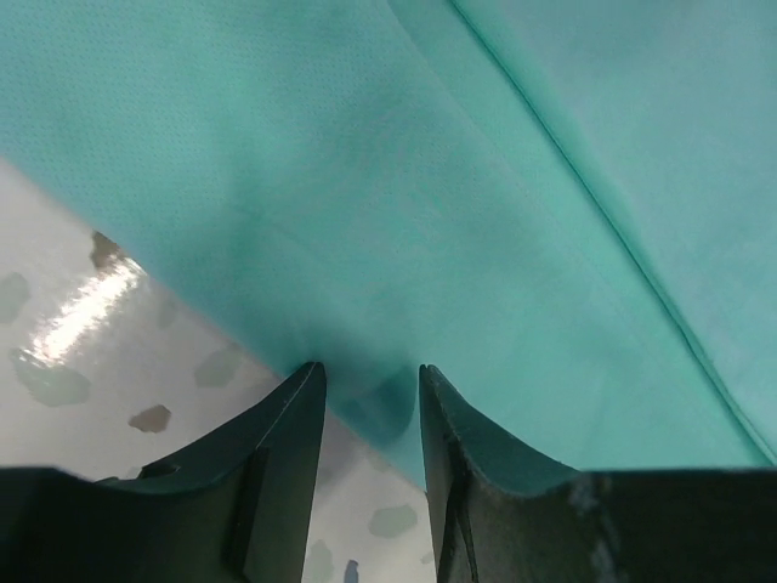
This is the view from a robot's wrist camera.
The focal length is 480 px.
How distant is the teal fabric at pixel [330, 170] from the gripper fingertips?
Answer: 62 mm
